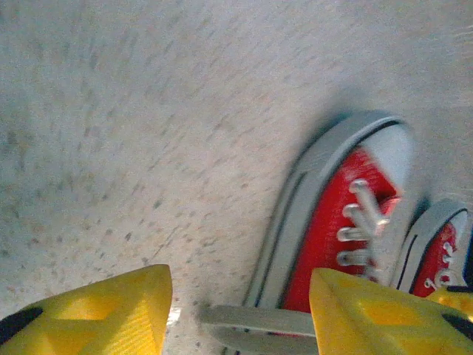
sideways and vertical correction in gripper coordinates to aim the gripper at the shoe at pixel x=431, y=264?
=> Right by 8.8 in and down by 6.7 in
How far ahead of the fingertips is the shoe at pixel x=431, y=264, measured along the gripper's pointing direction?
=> 7.4 in
